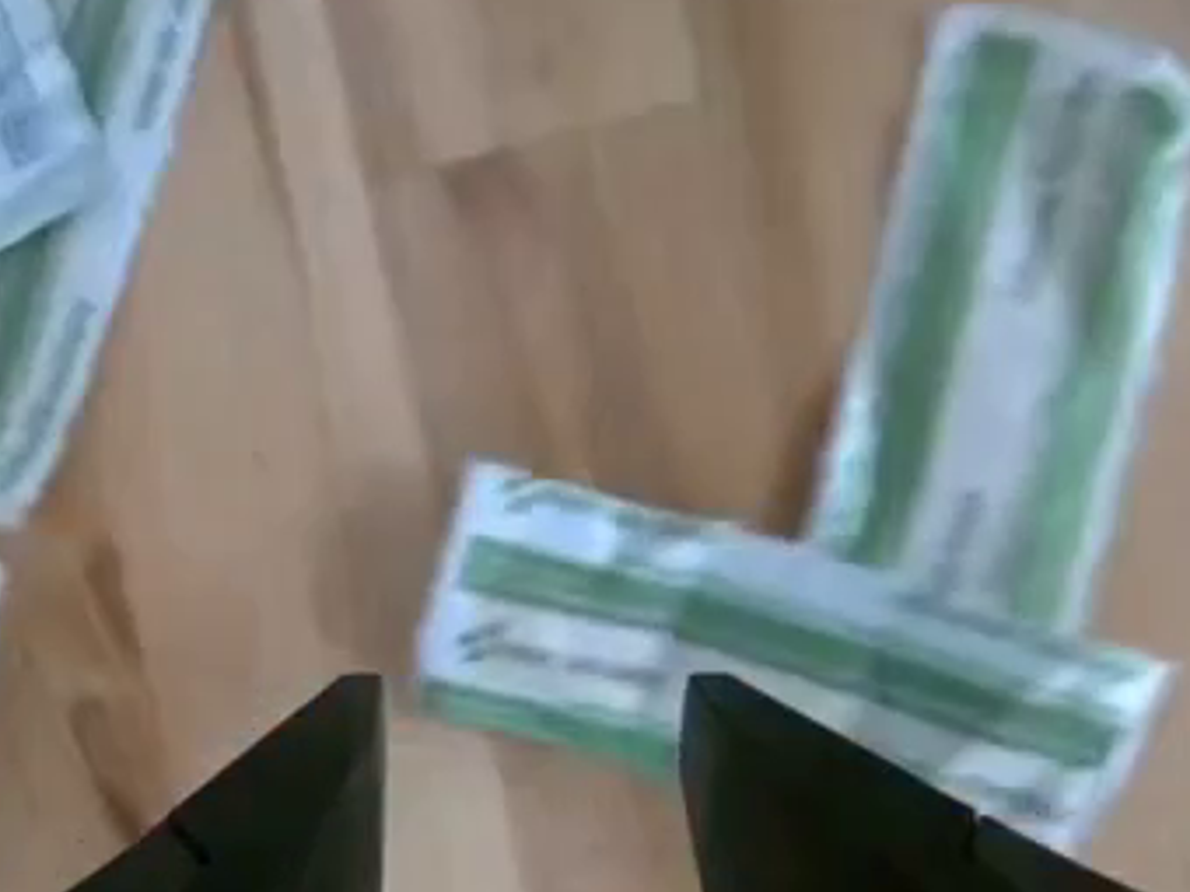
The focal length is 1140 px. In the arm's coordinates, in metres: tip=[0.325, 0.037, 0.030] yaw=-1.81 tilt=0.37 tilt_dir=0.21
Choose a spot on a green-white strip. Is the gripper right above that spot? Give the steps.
Green-white strip: at (789, 641)
Going straight down, the gripper lands at: (573, 657)
Gap right in the picture ~ 0.027 m
Gap up in the picture ~ 0.003 m
Picture right, in the arm's axes = (cos(yaw), sin(yaw)) = (cos(-1.81), sin(-1.81)) = (-0.237, -0.972)
Picture up, in the arm's axes = (-sin(yaw), cos(yaw)) = (0.972, -0.237)
Move = gap right * picture right + gap up * picture up = 0.027 * (-0.237, -0.972) + 0.003 * (0.972, -0.237) = (-0.003, -0.027) m
New position = tip + move = (0.325, 0.037) + (-0.003, -0.027) = (0.322, 0.010) m
Distance to move = sqrt((-0.003)**2 + (-0.027)**2) = 0.027 m
Lined up (within 0.02 m)? 0.027 >= 0.02, so no
